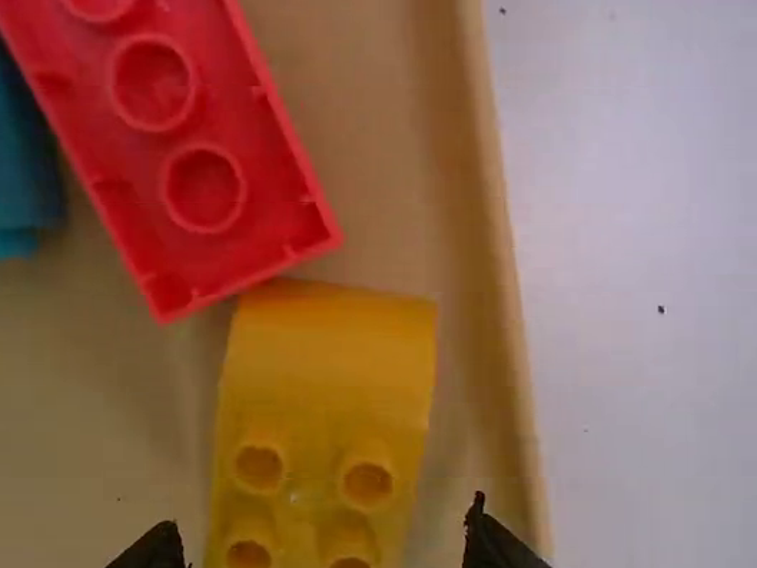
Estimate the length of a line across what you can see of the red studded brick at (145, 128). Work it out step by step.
Actual size ~ 3.2 cm
Endpoints: (74, 163), (268, 70)
Size in pixels = sqrt((268 - 74)**2 + (163 - 70)**2) = 215 px
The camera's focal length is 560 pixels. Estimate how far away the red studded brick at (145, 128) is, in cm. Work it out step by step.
Depth = focal length * actual size / size in pixels = 560 * 3.2 / 215 = 8.3 cm
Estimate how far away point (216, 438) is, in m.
0.09
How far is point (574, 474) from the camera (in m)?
0.11
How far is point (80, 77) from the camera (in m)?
0.08
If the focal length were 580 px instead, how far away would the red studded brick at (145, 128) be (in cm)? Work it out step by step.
Depth = focal length * actual size / size in pixels = 580 * 3.2 / 215 = 8.6 cm
